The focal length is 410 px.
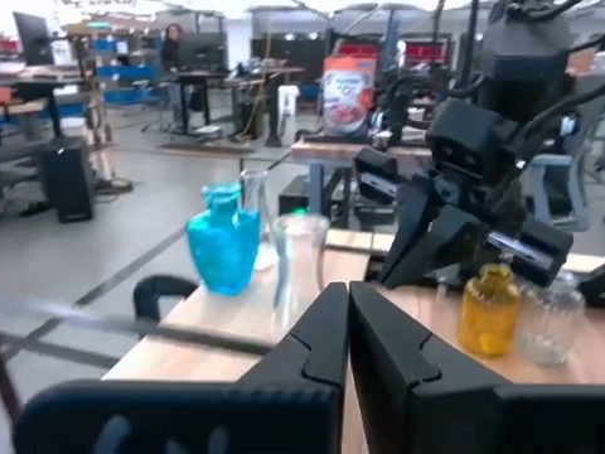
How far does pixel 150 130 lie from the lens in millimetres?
6139

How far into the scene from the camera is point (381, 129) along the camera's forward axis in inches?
64.04

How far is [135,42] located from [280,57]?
204.3 centimetres

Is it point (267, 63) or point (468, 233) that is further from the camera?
point (267, 63)

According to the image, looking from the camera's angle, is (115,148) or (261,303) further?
(115,148)

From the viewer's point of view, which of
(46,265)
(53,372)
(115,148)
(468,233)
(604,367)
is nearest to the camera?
(468,233)

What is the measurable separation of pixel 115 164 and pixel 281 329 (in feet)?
15.96

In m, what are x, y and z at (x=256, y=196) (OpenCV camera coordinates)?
(-0.059, -0.040, 0.534)

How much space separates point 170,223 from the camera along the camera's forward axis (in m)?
3.16

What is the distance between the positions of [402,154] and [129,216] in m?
2.50

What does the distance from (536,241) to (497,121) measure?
0.09 metres

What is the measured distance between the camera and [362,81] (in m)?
1.66

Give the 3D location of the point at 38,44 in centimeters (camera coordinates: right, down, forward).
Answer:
(-260.5, -179.8, 407.8)

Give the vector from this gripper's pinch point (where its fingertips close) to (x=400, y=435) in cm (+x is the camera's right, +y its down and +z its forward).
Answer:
(0.2, 1.3, -4.6)

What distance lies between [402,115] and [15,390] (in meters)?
1.59

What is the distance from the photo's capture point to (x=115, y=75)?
5.84 m

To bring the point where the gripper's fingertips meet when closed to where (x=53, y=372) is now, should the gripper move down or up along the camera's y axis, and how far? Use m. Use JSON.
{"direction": "down", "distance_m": 0.567}

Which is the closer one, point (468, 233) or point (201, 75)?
point (468, 233)

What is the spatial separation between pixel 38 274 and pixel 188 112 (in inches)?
155.21

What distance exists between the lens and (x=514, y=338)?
46.7 cm

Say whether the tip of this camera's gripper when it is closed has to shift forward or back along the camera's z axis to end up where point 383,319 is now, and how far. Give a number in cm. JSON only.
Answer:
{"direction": "back", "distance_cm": 2.9}

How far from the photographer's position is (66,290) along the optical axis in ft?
7.41

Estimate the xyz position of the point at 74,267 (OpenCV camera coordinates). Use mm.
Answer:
(-1385, 250, 2510)

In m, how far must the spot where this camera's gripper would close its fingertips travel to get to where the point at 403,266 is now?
0.21

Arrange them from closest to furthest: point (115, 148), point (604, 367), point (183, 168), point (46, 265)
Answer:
point (604, 367) → point (46, 265) → point (183, 168) → point (115, 148)

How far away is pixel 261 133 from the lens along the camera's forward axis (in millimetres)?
5531

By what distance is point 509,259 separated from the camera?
1.029 ft
